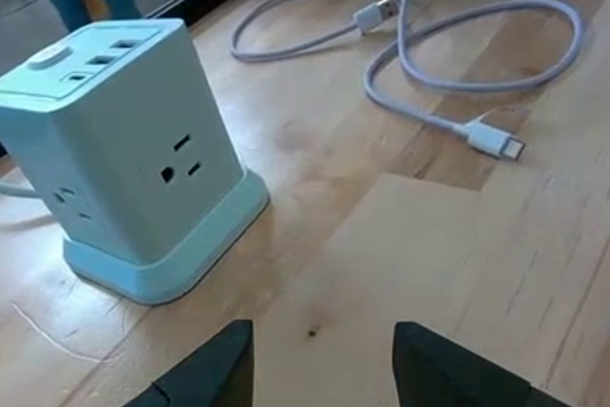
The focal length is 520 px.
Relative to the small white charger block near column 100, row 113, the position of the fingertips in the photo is lower.
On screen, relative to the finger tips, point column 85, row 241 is higher.
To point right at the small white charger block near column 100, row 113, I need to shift 3 inches left and 2 inches up.
